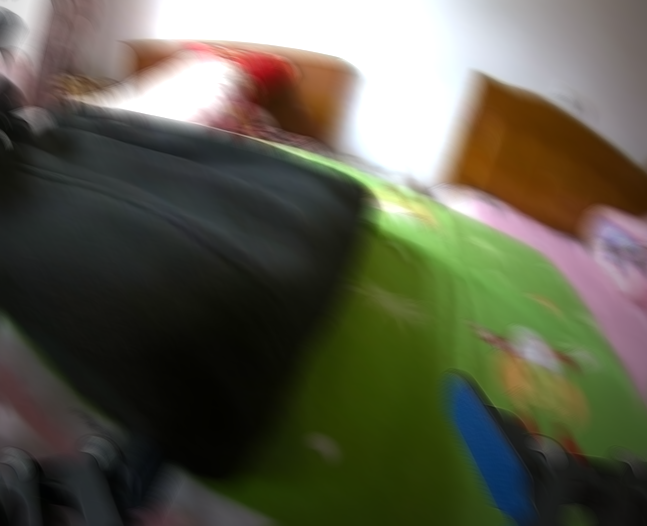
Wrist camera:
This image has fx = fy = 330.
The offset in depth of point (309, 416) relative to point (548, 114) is -107 cm.
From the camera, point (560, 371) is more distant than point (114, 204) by 11 cm.
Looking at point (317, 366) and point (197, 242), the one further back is point (317, 366).
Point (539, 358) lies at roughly 23 cm from the camera.
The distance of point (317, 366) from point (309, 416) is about 3 cm.
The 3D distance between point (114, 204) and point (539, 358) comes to 32 cm.
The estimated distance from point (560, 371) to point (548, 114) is 156 cm.
